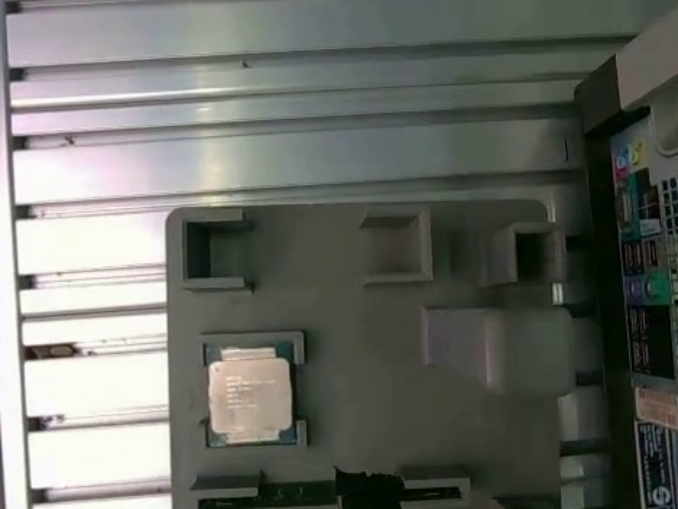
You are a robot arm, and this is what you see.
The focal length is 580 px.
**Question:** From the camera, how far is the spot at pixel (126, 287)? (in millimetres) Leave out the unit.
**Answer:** 322

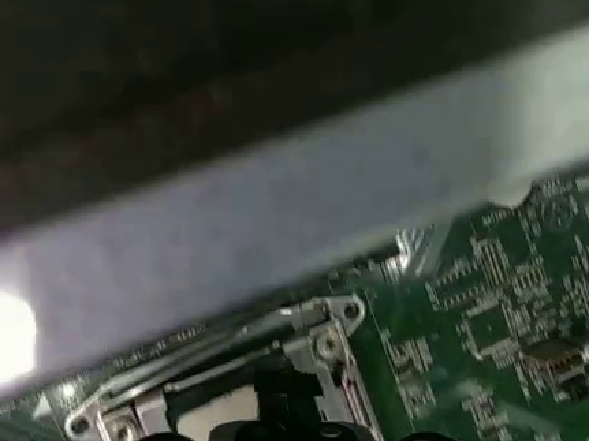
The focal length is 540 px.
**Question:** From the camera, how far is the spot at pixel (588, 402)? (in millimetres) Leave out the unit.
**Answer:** 213

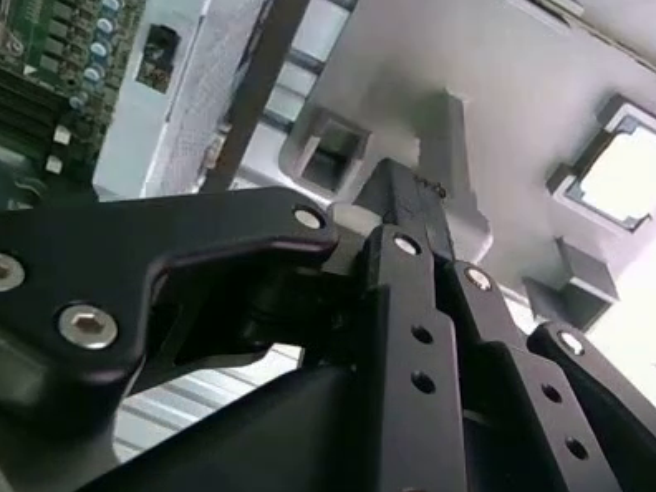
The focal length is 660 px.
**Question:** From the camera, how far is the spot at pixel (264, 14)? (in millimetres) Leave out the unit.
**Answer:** 314

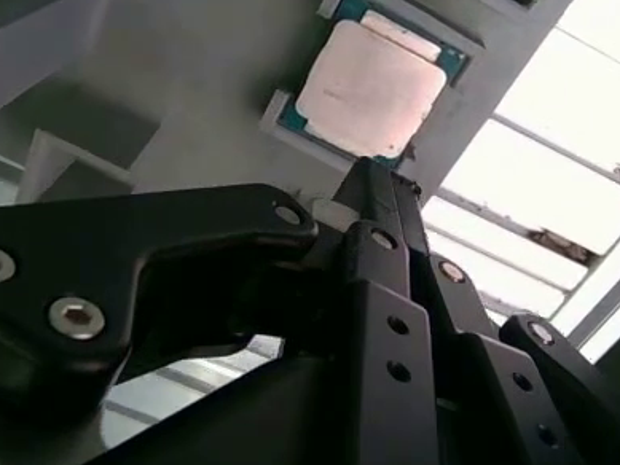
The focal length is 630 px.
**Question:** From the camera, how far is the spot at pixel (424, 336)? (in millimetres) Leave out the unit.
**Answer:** 96

